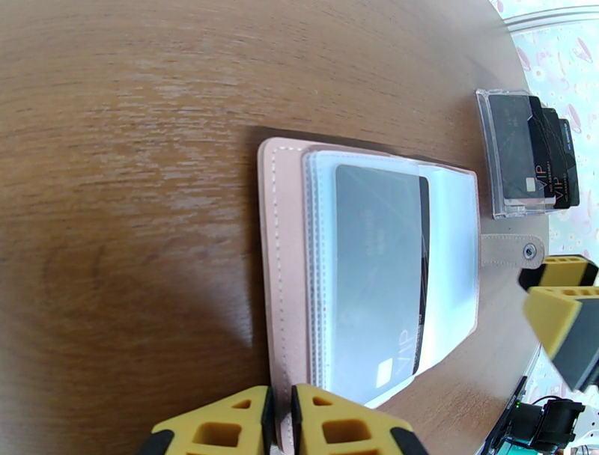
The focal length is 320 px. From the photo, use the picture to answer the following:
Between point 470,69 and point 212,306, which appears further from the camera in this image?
point 470,69

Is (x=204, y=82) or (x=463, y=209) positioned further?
(x=463, y=209)

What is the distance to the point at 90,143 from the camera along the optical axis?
59mm

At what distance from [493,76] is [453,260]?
22.7 cm

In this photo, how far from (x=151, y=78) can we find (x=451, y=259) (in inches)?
5.54

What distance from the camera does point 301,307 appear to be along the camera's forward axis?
8.8cm

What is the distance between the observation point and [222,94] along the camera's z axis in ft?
0.256

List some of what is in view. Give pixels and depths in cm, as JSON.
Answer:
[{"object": "card holder", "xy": [284, 248], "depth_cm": 8.5}, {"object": "dark card", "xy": [378, 263], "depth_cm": 10.2}, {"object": "table", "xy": [134, 149], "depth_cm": 6.6}]

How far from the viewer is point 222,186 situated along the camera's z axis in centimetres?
8.0

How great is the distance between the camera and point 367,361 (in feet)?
0.334

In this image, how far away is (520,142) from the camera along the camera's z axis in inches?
7.06

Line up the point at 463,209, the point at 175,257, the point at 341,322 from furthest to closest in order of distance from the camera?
1. the point at 463,209
2. the point at 341,322
3. the point at 175,257

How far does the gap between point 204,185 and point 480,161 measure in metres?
0.189

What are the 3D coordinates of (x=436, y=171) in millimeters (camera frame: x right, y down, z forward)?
(67, -29, 128)

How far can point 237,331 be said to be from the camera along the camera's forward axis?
0.083m

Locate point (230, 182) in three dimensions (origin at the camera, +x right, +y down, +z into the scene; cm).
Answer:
(-1.5, -1.4, 8.1)

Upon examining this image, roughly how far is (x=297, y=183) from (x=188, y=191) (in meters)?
0.030

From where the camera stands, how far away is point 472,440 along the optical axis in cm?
23.0
